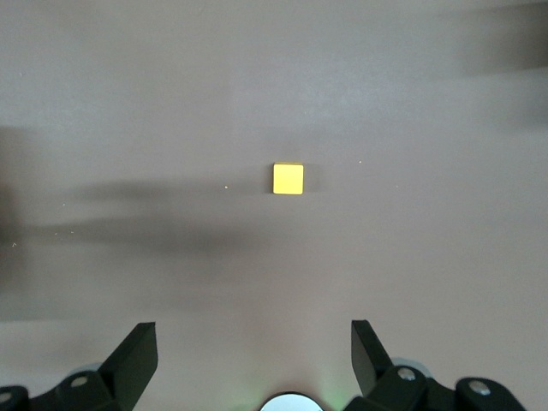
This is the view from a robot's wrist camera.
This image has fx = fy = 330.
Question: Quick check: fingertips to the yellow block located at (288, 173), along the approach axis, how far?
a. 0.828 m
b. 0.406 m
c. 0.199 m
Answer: b

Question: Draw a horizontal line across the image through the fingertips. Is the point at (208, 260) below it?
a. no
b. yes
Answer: a

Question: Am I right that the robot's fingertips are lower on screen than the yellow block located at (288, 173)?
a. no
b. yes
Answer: b

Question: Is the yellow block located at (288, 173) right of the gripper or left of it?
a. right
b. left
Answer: a

